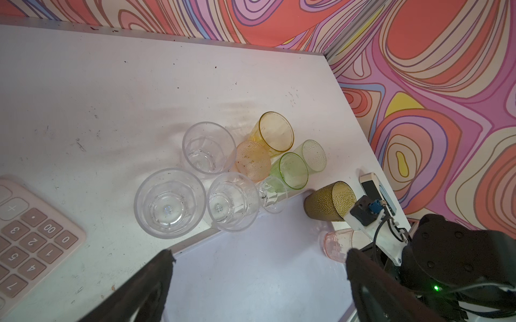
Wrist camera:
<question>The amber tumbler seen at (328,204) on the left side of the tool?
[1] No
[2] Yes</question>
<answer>1</answer>
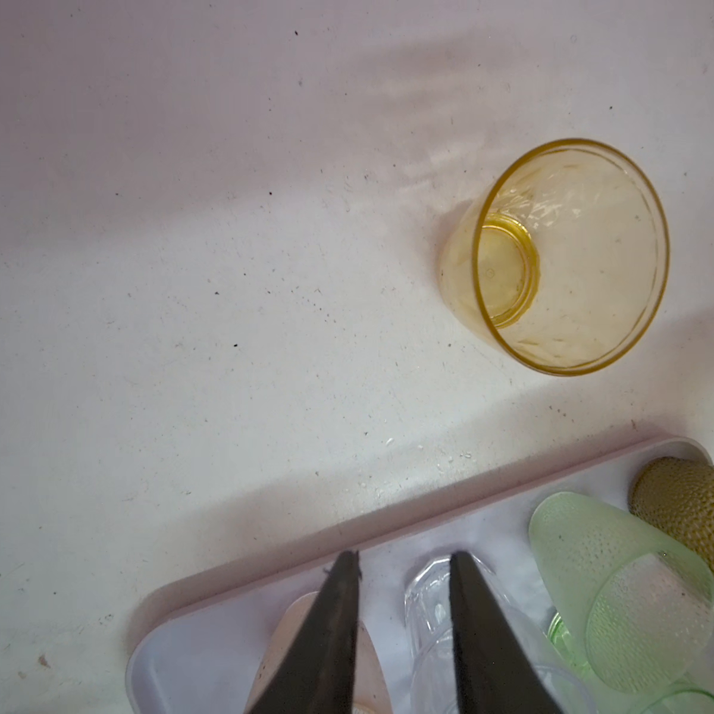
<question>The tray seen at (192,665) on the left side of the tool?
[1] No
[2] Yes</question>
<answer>2</answer>
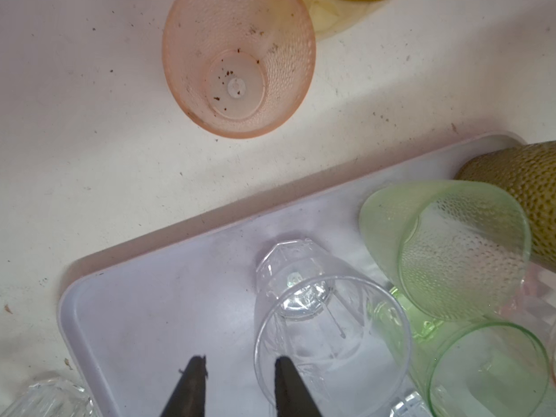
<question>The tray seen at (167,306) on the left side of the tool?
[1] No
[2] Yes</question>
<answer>2</answer>
